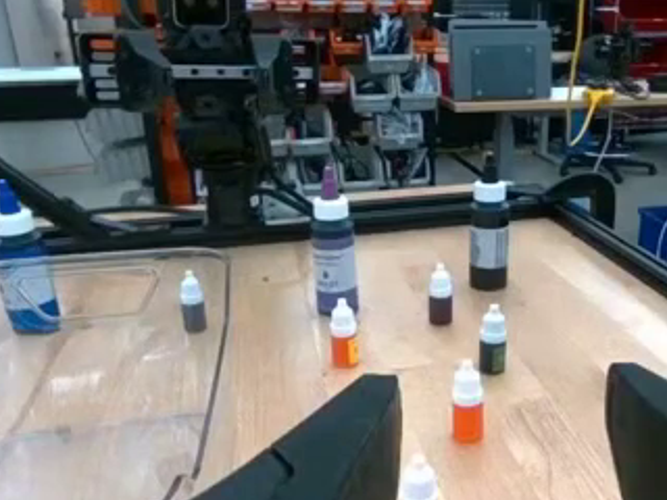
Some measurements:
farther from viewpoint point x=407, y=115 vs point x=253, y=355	point x=407, y=115
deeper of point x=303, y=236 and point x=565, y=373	point x=303, y=236
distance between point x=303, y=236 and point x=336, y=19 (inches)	60.2
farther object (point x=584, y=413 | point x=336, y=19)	point x=336, y=19
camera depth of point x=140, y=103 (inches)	21.3
